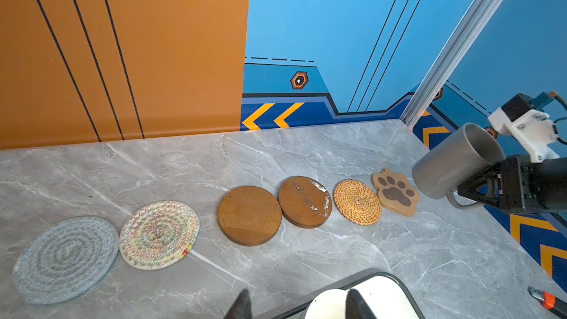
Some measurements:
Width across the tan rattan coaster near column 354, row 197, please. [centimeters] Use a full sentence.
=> For the tan rattan coaster near column 354, row 197, the width is 10.9 centimeters.
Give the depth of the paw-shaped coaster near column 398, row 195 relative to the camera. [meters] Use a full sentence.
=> From the viewpoint of this photo, the paw-shaped coaster near column 398, row 195 is 0.538 meters away.
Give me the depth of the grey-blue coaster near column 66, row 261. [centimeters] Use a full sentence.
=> The z-distance from the camera to the grey-blue coaster near column 66, row 261 is 30.2 centimeters.
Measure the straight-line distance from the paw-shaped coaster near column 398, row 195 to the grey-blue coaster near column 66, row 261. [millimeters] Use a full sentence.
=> As the crow flies, the paw-shaped coaster near column 398, row 195 to the grey-blue coaster near column 66, row 261 is 585 millimeters.
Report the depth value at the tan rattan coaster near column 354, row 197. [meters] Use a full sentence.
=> The camera is separated from the tan rattan coaster near column 354, row 197 by 0.500 meters.
